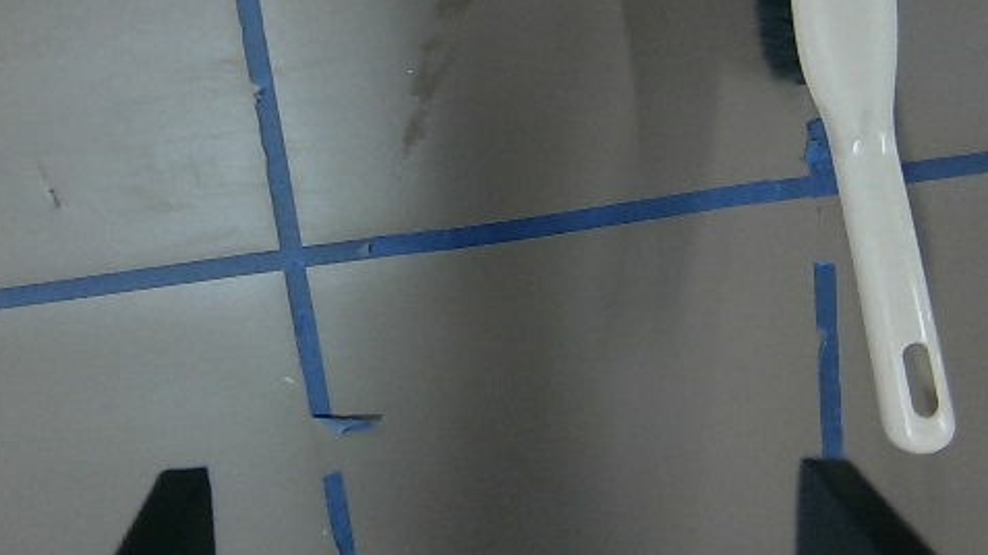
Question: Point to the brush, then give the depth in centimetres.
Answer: (844, 40), 35.7 centimeters

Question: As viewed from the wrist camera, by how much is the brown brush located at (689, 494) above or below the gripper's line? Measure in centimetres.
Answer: brown brush not visible

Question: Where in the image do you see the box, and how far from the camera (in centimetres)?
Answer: not in this picture

